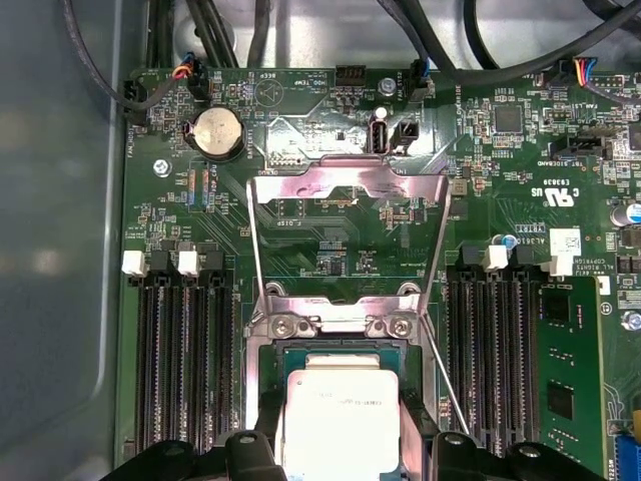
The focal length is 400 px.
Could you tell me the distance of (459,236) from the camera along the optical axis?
0.165m

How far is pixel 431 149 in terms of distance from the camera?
168 millimetres

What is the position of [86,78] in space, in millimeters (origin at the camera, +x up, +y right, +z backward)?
(60, -84, -142)

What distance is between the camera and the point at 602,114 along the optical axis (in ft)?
0.557

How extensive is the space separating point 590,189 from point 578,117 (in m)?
0.032

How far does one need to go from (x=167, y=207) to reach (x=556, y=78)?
0.172 meters

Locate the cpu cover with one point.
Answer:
[351, 184]

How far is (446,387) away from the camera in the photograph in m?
0.158

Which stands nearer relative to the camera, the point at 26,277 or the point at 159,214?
the point at 26,277

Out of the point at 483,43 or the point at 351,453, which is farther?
the point at 483,43

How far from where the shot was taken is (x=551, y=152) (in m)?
0.168

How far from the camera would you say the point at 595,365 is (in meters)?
0.130

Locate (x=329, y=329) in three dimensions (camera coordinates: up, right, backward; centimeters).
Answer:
(-3.3, 0.4, -15.8)

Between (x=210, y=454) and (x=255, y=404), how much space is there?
0.187 ft

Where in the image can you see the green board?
(471,200)

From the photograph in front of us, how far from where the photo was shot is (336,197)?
0.165 m

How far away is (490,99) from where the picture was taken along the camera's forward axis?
0.170 metres

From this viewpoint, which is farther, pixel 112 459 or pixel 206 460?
pixel 112 459

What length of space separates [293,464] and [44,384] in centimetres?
8.9
